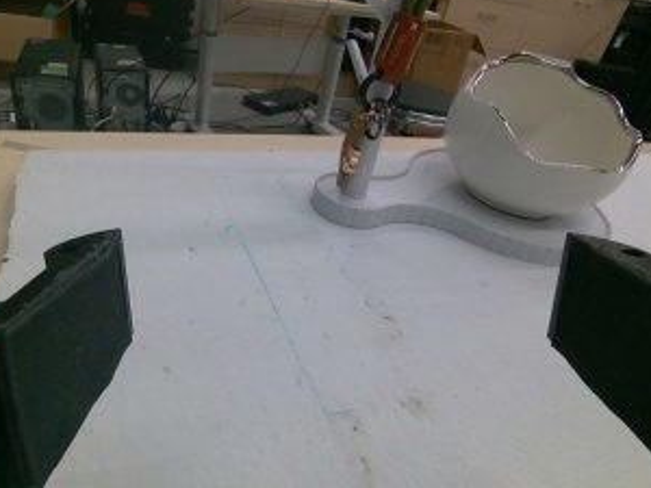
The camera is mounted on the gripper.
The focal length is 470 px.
Would a ruler show the bowl as wider than 20 cm? Return a boolean.
False
